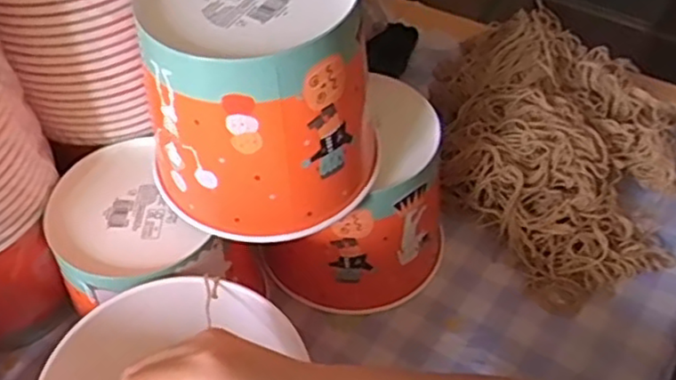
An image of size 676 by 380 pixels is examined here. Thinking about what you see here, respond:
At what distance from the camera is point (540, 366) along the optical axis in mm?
536

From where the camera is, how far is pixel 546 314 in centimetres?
56.5

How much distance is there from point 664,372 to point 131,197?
17.03 inches

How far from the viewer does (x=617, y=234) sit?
601mm

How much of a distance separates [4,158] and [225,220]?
146 mm

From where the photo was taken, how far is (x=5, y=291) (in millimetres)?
479

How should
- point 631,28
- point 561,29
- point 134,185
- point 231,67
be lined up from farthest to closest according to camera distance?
point 631,28
point 561,29
point 134,185
point 231,67

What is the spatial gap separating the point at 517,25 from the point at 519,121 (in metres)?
0.14

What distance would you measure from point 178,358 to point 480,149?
0.38m

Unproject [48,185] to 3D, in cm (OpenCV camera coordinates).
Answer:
(-20.9, -0.4, 47.1)

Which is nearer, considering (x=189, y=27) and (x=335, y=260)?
(x=189, y=27)

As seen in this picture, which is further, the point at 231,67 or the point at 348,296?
the point at 348,296

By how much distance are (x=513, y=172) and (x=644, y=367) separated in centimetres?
18.6

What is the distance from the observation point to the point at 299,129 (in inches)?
15.38

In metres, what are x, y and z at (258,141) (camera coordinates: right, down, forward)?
(-0.046, -0.028, 0.388)

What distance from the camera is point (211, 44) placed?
0.38 metres

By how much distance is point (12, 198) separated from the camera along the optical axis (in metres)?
0.43

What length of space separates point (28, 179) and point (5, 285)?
0.289 ft

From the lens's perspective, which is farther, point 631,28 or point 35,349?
point 631,28

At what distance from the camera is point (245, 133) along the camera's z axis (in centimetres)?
38.4

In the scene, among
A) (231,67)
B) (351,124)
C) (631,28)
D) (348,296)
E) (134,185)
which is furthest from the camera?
(631,28)

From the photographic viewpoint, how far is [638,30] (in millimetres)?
2273

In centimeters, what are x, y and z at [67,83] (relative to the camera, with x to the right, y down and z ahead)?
(-19.0, -7.5, 46.4)
